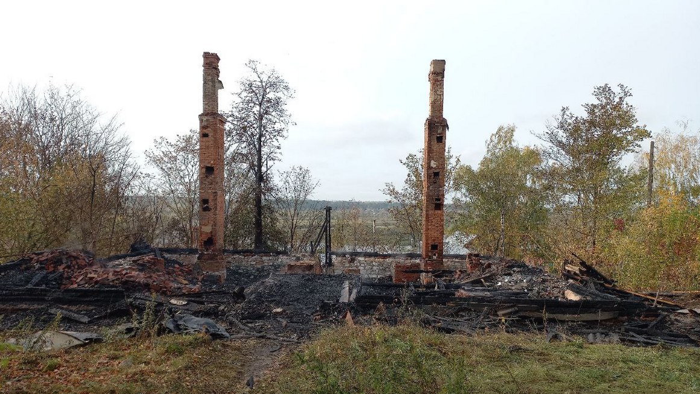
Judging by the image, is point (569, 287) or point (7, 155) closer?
point (569, 287)

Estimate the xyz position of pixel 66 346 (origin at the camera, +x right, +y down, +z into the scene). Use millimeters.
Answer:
(-4535, 2391, 6576)

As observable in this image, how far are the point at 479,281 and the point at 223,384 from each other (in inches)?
351

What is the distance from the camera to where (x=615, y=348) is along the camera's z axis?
7.03m

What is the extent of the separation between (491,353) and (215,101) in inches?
451

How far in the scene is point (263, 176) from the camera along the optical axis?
2131 centimetres

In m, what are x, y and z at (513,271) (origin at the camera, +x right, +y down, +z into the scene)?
(5.15, 2.33, 12.89)

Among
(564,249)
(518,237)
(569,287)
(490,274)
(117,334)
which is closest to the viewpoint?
(117,334)

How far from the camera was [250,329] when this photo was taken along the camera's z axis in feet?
27.2

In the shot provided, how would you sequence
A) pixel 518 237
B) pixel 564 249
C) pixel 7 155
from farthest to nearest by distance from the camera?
pixel 518 237 → pixel 564 249 → pixel 7 155

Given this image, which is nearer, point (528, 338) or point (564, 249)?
point (528, 338)

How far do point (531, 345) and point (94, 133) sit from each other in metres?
20.2

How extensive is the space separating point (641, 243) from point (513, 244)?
1130cm

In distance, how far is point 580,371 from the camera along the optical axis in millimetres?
5789

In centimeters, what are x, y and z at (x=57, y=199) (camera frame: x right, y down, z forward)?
(-1063, 8, 1500)

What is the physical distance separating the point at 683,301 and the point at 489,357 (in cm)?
893

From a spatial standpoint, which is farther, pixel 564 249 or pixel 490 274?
pixel 564 249

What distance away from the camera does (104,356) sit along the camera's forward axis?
6.20 meters

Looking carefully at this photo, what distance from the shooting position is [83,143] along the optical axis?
1894 cm

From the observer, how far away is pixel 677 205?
15.6 metres

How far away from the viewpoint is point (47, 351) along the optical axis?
20.9 feet

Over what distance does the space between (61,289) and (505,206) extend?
23878 millimetres

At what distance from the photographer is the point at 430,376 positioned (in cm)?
488
